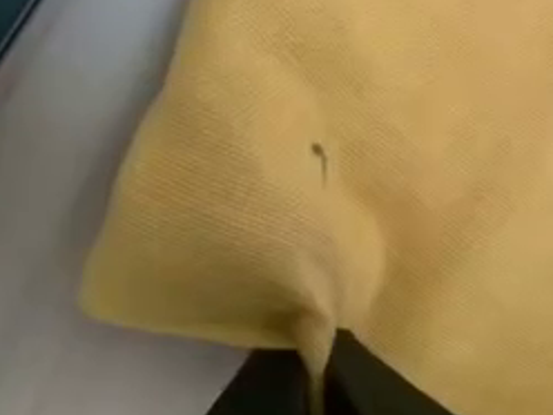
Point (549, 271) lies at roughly 13 cm from the camera.
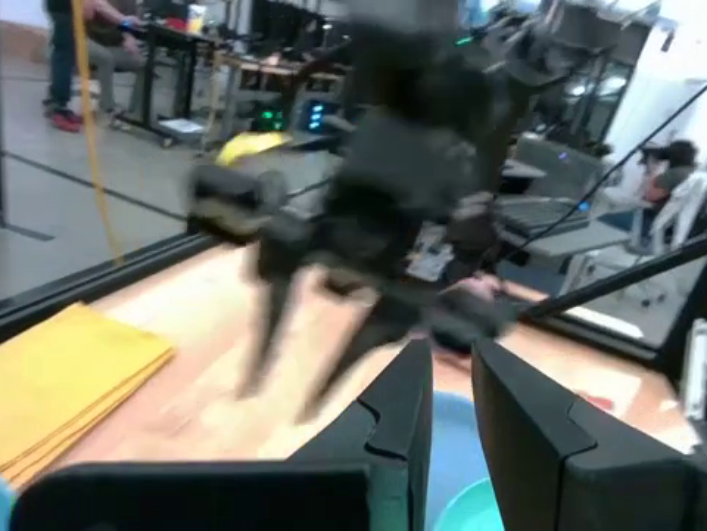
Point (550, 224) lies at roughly 105 cm from the camera.
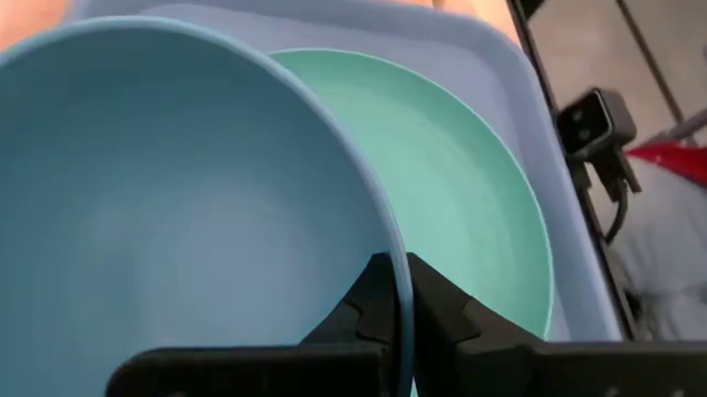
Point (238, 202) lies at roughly 13 cm from the camera.
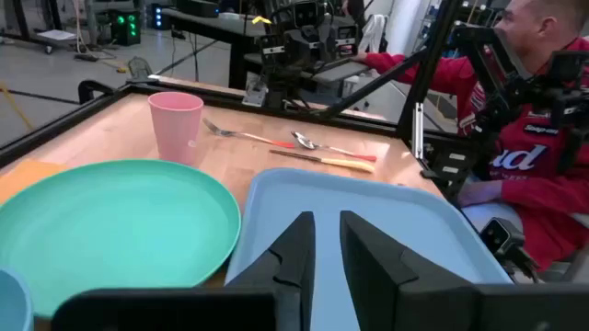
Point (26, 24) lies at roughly 373 cm from the camera.
